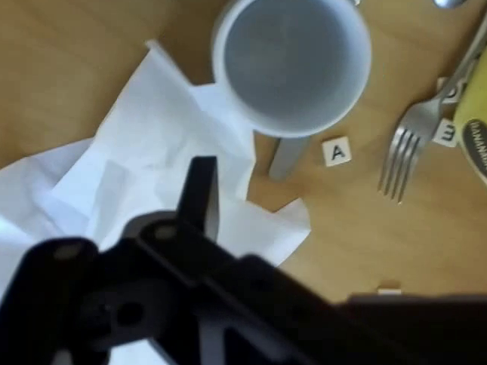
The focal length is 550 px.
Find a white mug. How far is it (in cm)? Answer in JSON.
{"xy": [290, 39], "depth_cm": 33.5}
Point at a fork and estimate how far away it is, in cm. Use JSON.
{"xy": [417, 126], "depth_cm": 40.3}
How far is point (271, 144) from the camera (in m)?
0.40
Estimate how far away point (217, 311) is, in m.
0.09
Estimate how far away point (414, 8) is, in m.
0.39
